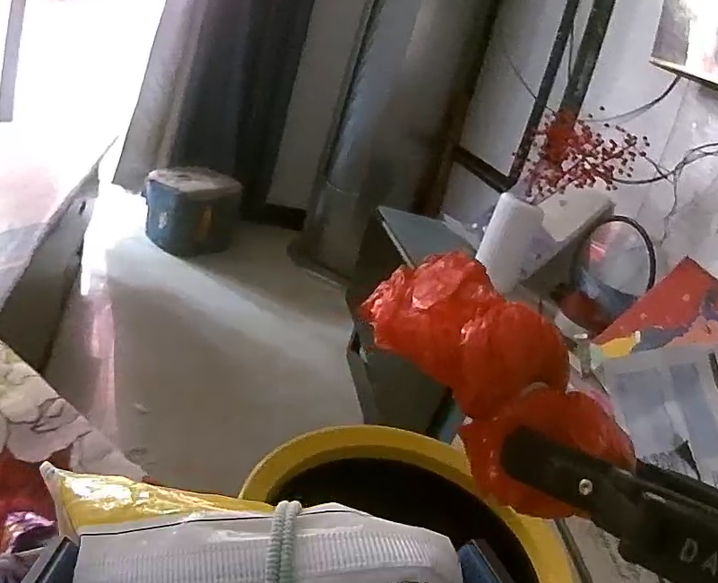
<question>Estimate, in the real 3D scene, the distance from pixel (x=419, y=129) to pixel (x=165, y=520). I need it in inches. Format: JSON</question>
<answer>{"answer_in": 73.9}</answer>
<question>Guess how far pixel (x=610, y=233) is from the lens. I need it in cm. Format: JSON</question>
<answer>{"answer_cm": 110.1}</answer>
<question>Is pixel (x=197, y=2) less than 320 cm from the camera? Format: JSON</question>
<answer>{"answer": true}</answer>
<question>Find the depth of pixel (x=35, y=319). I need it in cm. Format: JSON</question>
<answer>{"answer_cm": 87.2}</answer>
